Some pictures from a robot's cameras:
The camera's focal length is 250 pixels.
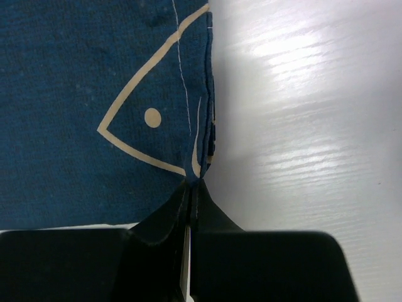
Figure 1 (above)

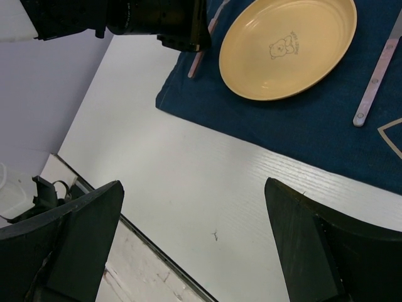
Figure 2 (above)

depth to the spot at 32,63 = 62.4 cm
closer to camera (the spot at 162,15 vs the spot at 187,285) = the spot at 162,15
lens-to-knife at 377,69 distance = 29.5 cm
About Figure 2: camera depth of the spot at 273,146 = 34.6 cm
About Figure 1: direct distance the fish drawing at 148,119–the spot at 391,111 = 12.8 cm
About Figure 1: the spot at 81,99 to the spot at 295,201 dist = 13.7 cm
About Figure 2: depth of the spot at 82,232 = 9.9 cm
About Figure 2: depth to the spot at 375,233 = 6.8 cm
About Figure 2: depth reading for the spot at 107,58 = 70.1 cm
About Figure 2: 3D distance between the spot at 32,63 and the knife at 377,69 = 73.3 cm
